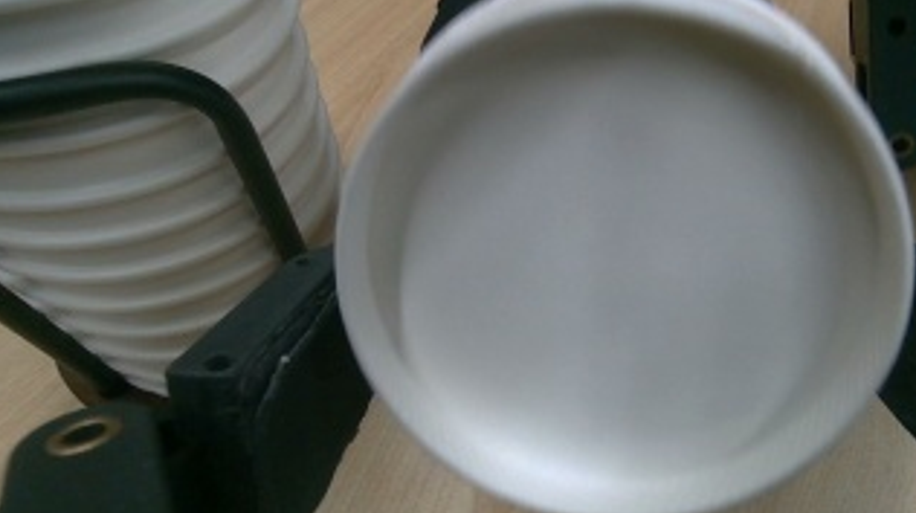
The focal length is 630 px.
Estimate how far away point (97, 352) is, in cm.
16.9
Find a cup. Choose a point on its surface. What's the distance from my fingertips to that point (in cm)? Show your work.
Where the fingertips would meet: pixel (607, 279), depth ≈ 11.4 cm
Cup: pixel (624, 227), depth ≈ 6.1 cm
Ahead = object depth - fingertip depth = 6.1 - 11.4 = -5.3 cm
Right of the fingertips ≈ -0.3 cm
Down from the fingertips ≈ -0.8 cm
Distance = √(ahead² + right² + down²) = √((-5.3)² + (-0.3)² + (-0.8)²) = 5.4 cm
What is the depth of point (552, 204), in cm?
6.4
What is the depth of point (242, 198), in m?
0.139
